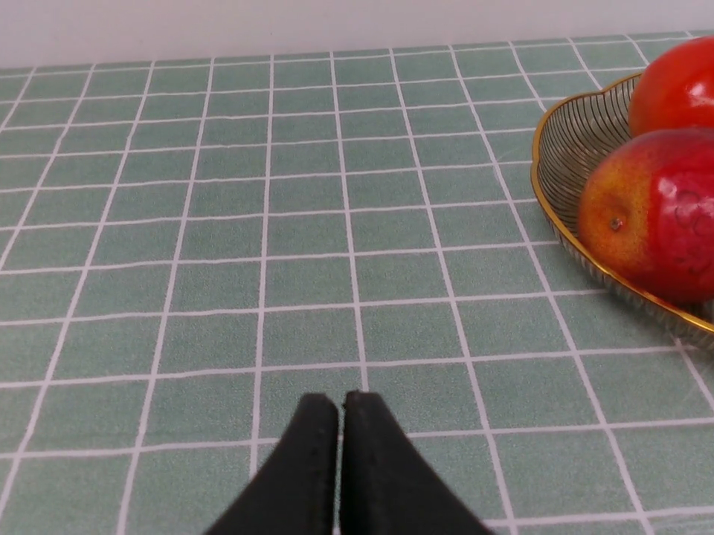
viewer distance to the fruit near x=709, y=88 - 13.8 inches
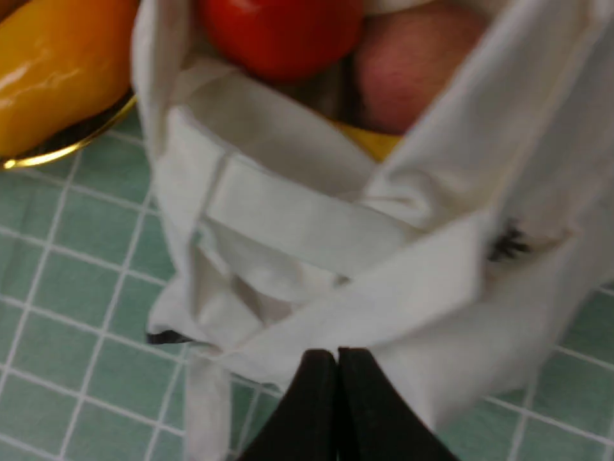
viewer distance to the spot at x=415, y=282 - 8.1 inches
